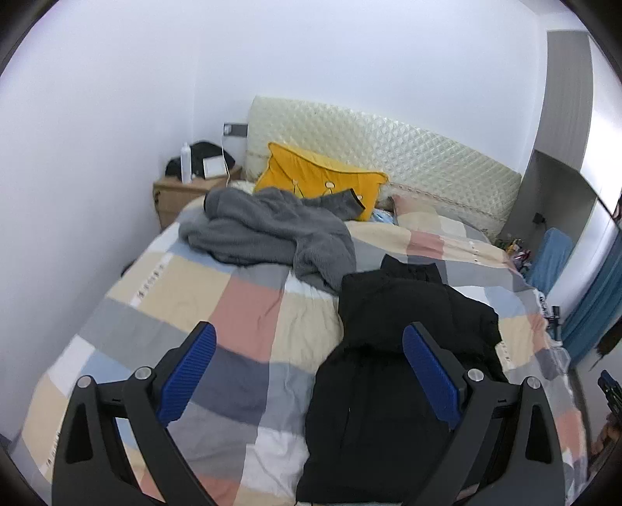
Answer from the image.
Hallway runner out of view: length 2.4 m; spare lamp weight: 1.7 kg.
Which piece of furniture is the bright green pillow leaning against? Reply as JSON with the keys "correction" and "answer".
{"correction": "The bright pillow is yellow, not green.", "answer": "the headboard of the bed"}
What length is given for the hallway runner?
2.4 m
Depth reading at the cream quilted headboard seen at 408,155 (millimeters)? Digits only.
1143
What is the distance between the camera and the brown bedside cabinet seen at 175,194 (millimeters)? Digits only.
1109
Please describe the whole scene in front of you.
You are facing a bed in a white-walled room, with a patchwork-patterned cover and a padded headboard. Clothes are lying on the bed, and a yellow pillow leans at its head. A wooden bedside cabinet stands on the left, and there are shelves and hanging fabric on the right.
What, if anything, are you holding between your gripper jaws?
Nothing; the jaws are empty.
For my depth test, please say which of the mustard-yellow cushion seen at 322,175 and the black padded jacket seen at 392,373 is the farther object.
mustard-yellow cushion
